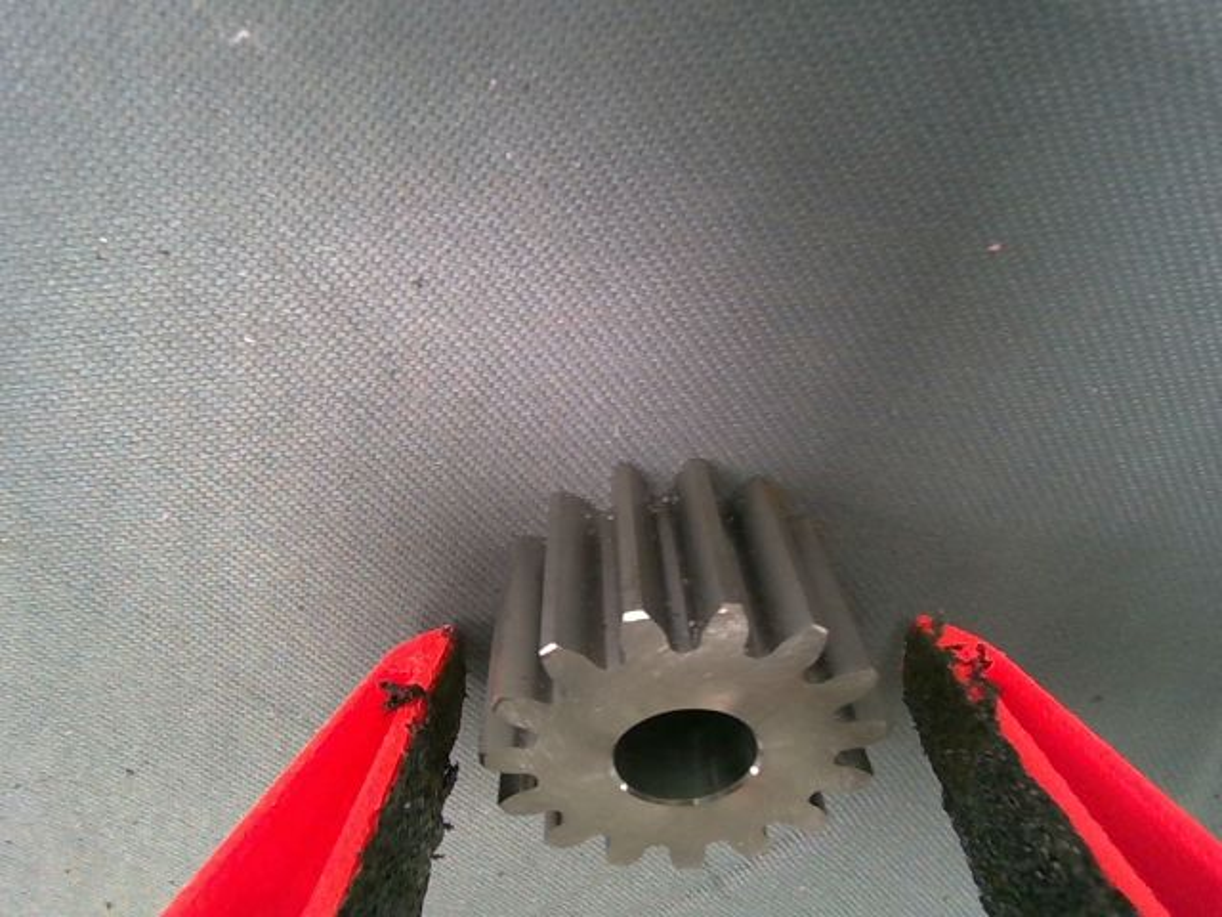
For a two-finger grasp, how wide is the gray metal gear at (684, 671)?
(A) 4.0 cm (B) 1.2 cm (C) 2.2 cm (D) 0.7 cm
(A)
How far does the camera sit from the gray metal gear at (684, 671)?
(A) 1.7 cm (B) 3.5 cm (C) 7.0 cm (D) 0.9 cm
(C)
